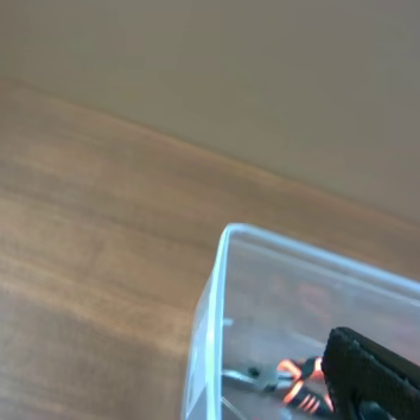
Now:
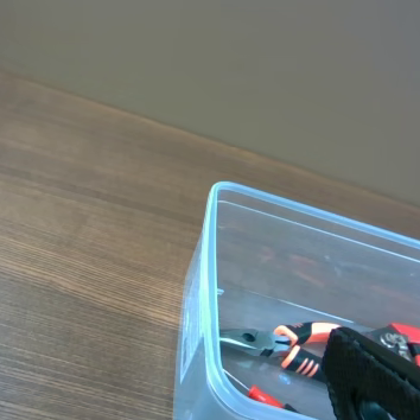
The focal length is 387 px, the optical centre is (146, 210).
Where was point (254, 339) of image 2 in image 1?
[258, 374]
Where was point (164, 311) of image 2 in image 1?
[174, 341]
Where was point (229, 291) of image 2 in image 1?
[238, 322]
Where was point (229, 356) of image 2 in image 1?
[234, 390]
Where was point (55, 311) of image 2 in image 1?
[72, 340]
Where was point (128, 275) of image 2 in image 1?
[142, 305]
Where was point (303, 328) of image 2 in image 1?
[306, 363]
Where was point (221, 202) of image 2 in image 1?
[232, 243]
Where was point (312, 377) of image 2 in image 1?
[314, 414]
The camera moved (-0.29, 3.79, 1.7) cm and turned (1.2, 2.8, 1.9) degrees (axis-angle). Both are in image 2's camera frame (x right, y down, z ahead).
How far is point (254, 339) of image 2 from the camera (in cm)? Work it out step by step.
Same point in image 1: (258, 374)
Lens distortion: small
With the camera's turn undone = (258, 374) rotated by (-1.2, -2.8, -1.9) degrees = (244, 378)
Disparity in y = 378 − 339 = 39 px
Pixels from centre = 378 − 210 = 168 px
Depth = (focal length × move down − pixels from centre × move ahead) ÷ disparity = (387 × 3.79 − 168 × 1.7) ÷ 39 = (1466.73 − 285.6) ÷ 39 = 1181.13 ÷ 39 = 30.3 cm
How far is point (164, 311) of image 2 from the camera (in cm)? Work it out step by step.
Same point in image 1: (174, 341)
Lens distortion: small
With the camera's turn undone = (174, 341) rotated by (-1.2, -2.8, -1.9) degrees = (160, 349)
Disparity in y = 349 − 311 = 38 px
Pixels from centre = 349 − 210 = 139 px
Depth = (focal length × move down − pixels from centre × move ahead) ÷ disparity = (387 × 3.79 − 139 × 1.7) ÷ 38 = (1466.73 − 236.3) ÷ 38 = 1230.43 ÷ 38 = 32.4 cm
